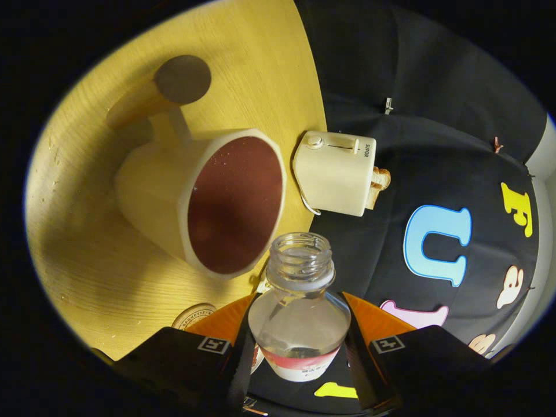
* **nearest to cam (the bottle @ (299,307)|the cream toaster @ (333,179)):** bottle
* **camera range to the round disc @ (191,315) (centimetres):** 18.5
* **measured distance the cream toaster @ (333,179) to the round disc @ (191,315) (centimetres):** 34.2
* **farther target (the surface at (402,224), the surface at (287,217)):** surface at (402,224)
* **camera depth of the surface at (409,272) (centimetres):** 46.1
